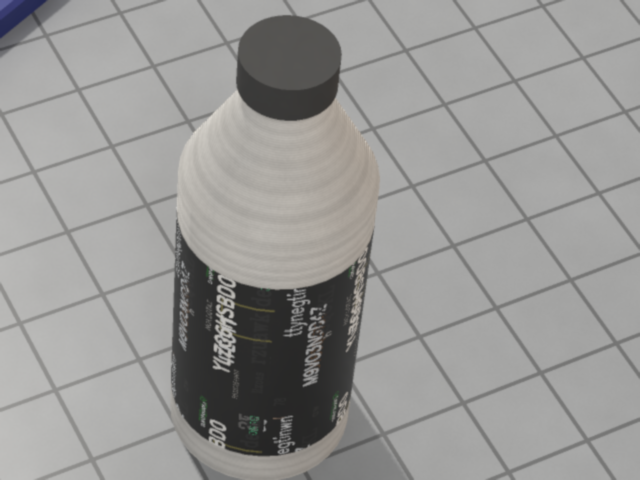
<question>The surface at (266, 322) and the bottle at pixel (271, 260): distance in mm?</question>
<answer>About 30 mm.</answer>
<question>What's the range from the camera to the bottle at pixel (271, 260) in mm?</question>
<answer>About 681 mm.</answer>
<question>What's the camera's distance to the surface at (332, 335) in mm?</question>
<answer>About 722 mm.</answer>
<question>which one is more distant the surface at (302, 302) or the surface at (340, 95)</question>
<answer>The surface at (340, 95).</answer>
